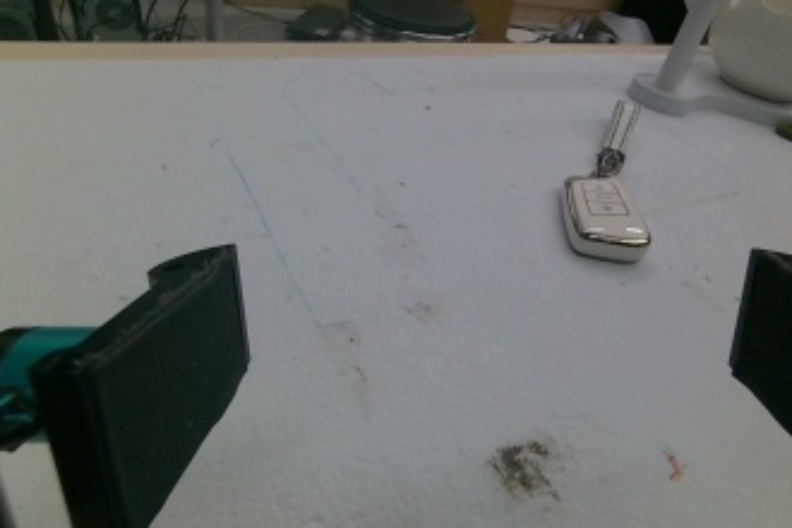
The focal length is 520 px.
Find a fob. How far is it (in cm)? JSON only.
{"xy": [608, 234], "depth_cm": 26.3}
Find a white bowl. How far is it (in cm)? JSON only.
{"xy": [786, 42], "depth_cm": 45.7}
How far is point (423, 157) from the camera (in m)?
0.316
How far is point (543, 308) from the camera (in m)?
0.232
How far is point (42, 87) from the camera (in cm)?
29.6
